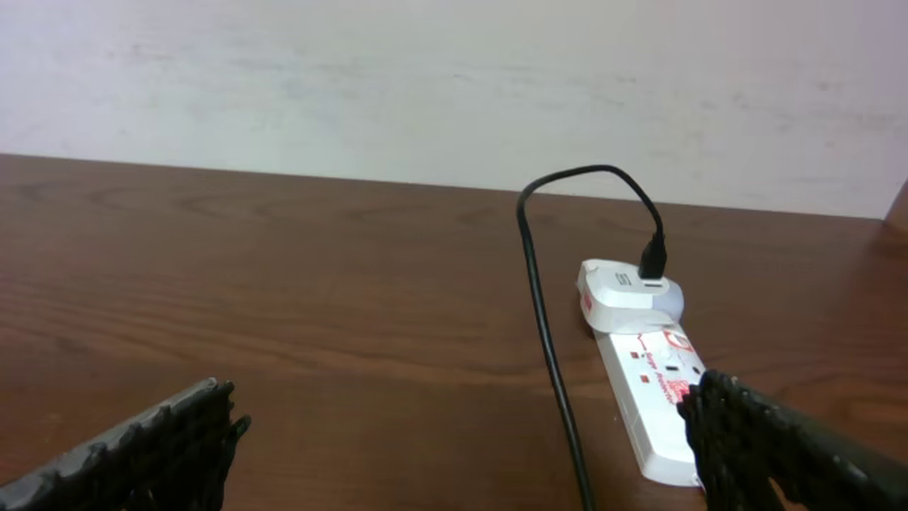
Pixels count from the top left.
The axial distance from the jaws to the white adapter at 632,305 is 213 millimeters.
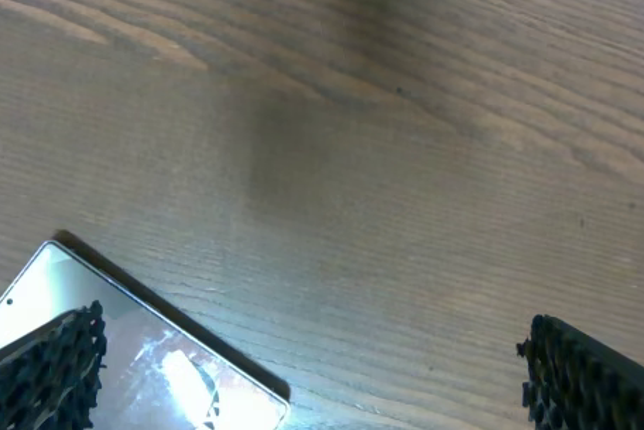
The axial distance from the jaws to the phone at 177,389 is 102 millimeters.
